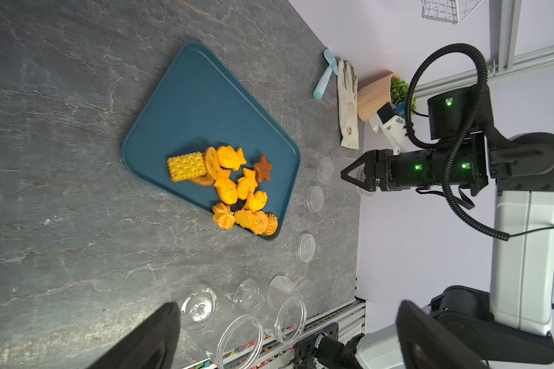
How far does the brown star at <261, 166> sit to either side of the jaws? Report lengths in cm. Maybe 3.9 centimeters left.
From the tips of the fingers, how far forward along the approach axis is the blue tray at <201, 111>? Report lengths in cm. Approximately 29.8 centimeters.
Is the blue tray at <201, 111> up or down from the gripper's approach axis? It's up in the gripper's frame.
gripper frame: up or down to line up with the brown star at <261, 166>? It's down.
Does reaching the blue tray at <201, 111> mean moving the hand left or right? Left!
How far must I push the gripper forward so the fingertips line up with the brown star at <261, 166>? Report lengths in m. Still 0.326 meters.
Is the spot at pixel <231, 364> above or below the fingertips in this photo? In the photo, the spot at pixel <231, 364> is below the fingertips.
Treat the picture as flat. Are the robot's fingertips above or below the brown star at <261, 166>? The robot's fingertips appear below the brown star at <261, 166> in the picture.
